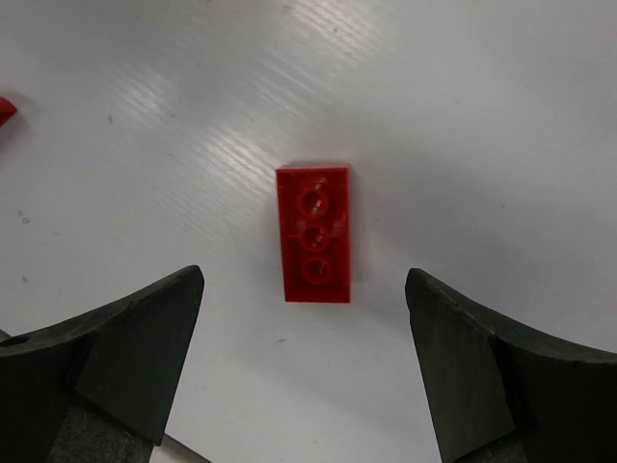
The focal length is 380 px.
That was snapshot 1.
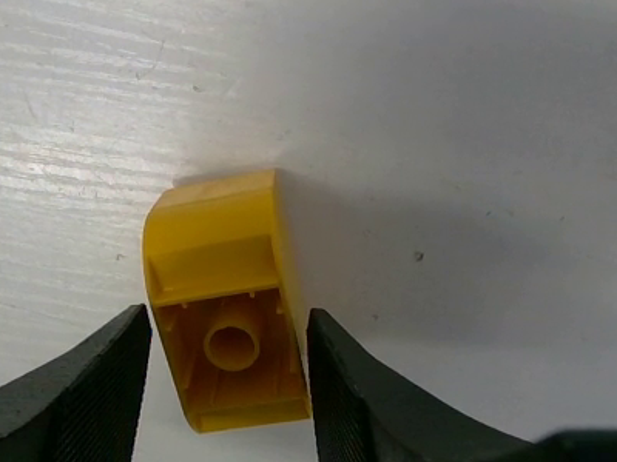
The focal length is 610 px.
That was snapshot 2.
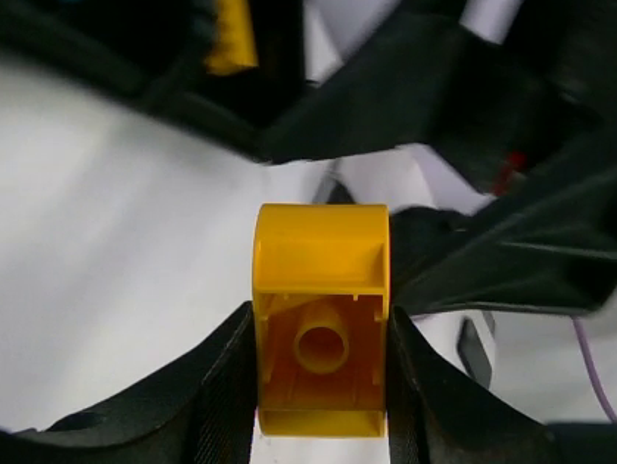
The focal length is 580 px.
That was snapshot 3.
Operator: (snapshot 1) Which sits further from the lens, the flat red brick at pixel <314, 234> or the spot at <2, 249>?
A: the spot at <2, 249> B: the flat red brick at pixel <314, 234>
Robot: A: the spot at <2, 249>
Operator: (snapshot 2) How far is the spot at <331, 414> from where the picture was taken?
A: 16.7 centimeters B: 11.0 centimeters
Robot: B: 11.0 centimeters
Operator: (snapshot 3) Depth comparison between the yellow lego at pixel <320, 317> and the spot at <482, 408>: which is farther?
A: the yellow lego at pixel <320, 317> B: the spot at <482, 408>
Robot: A: the yellow lego at pixel <320, 317>
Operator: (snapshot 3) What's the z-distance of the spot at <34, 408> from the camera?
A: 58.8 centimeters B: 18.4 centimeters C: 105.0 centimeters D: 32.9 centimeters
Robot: D: 32.9 centimeters
